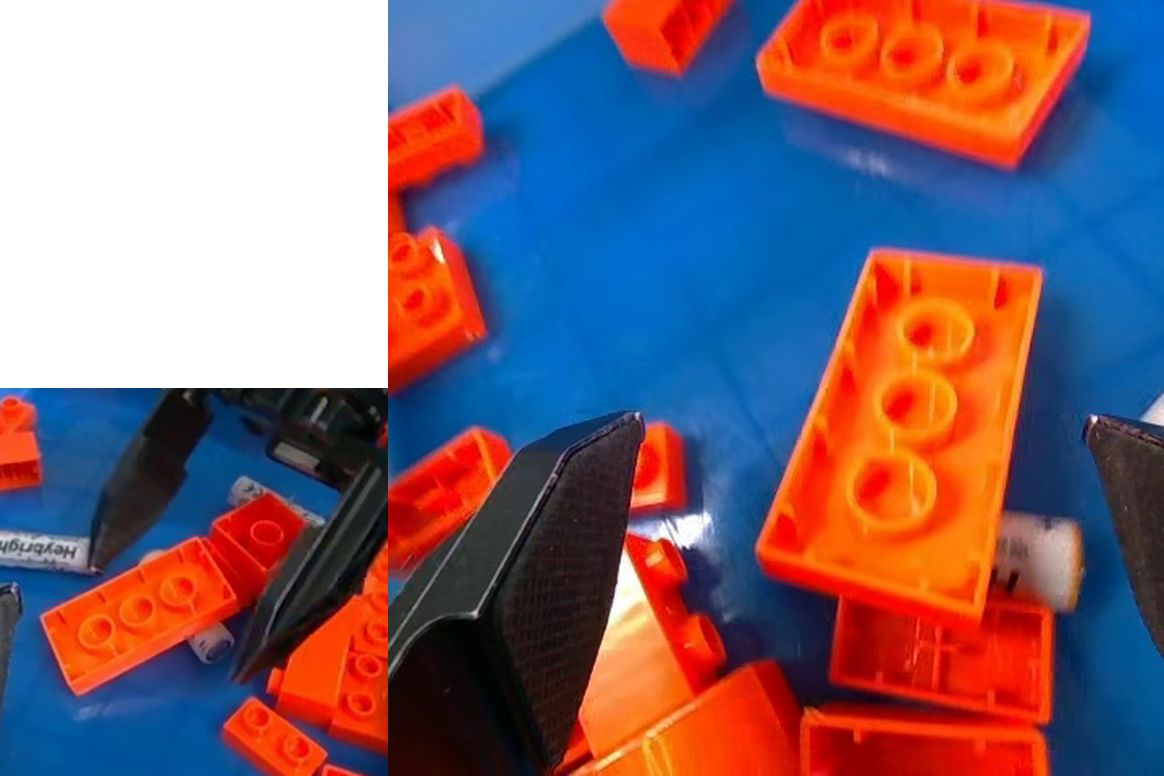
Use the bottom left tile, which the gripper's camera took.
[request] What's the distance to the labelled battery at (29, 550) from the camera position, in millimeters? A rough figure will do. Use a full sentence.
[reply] In this image, the depth of the labelled battery at (29, 550) is roughly 253 mm.
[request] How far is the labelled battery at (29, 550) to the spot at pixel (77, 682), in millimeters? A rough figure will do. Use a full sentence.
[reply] The distance separating the labelled battery at (29, 550) and the spot at pixel (77, 682) is roughly 60 mm.
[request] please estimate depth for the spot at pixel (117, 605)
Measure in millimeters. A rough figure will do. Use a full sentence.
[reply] Seen from the camera, the spot at pixel (117, 605) lies at a depth of 233 mm.
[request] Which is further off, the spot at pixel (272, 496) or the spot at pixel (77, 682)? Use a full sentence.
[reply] From the camera's viewpoint, the farther of the spot at pixel (272, 496) and the spot at pixel (77, 682) is the spot at pixel (272, 496).
